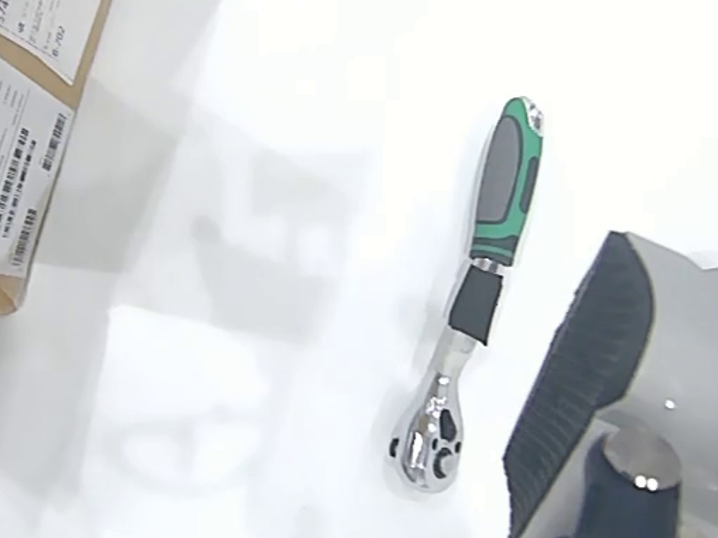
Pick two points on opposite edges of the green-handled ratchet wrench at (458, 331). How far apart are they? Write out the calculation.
Physical span: about 20.2 cm
Edge pixels: (415, 487), (523, 98)
Span in the image = sqrt((523 - 415)^2 + (487 - 98)^2) = 404 px
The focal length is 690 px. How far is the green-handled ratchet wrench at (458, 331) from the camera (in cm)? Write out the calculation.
Depth = focal length * physical span / span in the image = 690 * 20.2 / 404 = 34.5 cm
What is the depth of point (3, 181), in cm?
33.7
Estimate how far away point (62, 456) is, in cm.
37.7
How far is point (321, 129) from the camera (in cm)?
37.9
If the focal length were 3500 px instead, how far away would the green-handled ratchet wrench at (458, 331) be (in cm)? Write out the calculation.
Depth = focal length * physical span / span in the image = 3500 * 20.2 / 404 = 175.0 cm
